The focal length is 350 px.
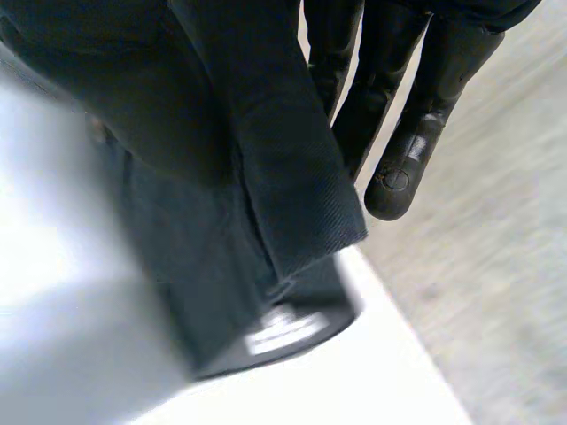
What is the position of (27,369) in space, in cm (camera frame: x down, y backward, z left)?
(8.0, -17.3, 12.6)

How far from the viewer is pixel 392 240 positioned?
25.42 inches

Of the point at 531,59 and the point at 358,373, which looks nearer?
the point at 358,373

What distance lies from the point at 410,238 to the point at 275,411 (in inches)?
17.45

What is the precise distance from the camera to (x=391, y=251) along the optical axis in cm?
64.7

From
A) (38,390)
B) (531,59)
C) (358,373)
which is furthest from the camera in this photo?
(531,59)

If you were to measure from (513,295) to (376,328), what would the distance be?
23.0cm

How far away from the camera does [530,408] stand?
1.730 feet

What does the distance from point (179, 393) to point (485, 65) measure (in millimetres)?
648

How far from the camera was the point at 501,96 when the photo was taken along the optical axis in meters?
0.564

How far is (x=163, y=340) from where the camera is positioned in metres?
0.238

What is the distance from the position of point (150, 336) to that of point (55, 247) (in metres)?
0.084

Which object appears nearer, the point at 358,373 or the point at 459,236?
the point at 358,373

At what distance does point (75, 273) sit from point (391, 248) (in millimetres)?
543

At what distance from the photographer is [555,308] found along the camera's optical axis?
1.695ft

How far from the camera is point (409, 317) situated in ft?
2.046

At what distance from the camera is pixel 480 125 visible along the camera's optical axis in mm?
579

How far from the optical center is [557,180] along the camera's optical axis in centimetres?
52.1

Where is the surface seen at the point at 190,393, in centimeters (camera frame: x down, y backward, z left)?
(12.2, -23.0, 6.0)

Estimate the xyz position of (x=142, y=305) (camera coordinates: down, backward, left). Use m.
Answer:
(0.067, -0.241, 0.096)

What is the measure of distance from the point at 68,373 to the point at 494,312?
0.596 metres

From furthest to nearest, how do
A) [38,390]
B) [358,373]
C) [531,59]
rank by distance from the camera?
[531,59] > [358,373] > [38,390]

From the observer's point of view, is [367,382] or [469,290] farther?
[469,290]
